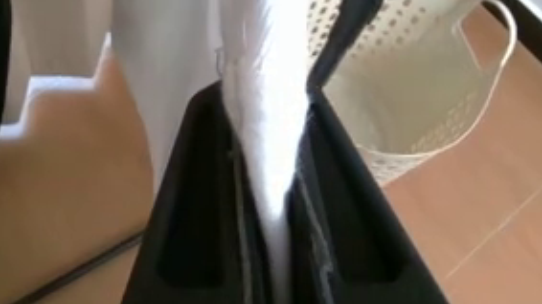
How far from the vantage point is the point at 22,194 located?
1.287 meters

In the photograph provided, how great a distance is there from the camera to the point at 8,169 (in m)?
1.303

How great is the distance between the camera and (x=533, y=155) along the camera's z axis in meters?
1.565

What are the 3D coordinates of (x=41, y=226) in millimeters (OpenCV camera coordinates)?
(-481, 155, 1263)

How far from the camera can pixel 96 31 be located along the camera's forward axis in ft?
4.048

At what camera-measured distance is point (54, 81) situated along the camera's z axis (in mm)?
1355

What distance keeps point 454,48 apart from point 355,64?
0.211 metres

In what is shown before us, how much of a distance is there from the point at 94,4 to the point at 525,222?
1.061 metres

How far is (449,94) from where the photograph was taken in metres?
1.433

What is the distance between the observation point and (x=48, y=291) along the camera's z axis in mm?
1201

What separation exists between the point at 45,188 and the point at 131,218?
0.199m

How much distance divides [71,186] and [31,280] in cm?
21.6

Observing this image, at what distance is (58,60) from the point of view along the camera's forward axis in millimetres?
1250

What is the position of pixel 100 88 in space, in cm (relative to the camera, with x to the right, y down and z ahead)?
(-40.5, -15.0, 143.6)

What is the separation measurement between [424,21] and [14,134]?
3.019 ft

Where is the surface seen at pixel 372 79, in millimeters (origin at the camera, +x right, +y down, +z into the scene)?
(231, -171, 1473)

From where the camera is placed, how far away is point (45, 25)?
3.655 feet

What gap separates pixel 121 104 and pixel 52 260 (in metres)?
0.393
